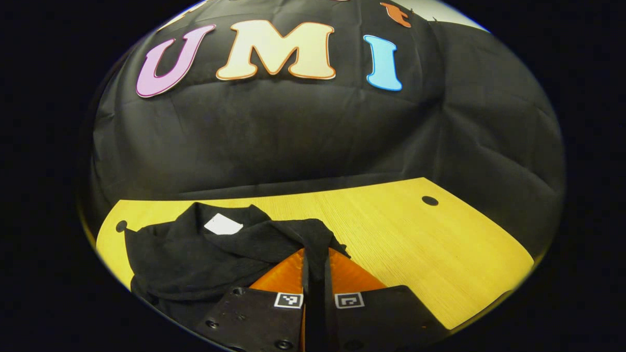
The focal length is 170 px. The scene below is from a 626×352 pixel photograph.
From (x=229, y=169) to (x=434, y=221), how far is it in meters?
0.57

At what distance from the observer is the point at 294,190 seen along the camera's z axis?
524 millimetres

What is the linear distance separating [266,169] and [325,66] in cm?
39.4

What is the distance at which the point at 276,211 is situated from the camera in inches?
14.24

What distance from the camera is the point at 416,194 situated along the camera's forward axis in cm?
41.2

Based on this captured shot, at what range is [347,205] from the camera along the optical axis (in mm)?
384

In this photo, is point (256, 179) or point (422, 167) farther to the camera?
point (422, 167)

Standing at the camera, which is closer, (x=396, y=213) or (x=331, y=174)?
(x=396, y=213)

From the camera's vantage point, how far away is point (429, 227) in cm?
28.5

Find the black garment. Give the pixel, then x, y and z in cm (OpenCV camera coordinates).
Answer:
(205,255), at (-15.9, 13.3, 17.5)

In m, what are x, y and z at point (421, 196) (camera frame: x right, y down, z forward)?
(0.316, 0.071, 0.400)

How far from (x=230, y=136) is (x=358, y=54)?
0.49m

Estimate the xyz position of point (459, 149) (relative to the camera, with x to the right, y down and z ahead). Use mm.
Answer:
(673, -139, 519)

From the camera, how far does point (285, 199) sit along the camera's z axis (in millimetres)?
409

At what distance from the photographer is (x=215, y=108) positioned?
1.154 ft

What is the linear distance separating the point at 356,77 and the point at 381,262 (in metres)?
0.54

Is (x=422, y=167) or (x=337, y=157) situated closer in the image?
(x=337, y=157)

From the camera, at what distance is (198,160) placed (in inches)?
15.47
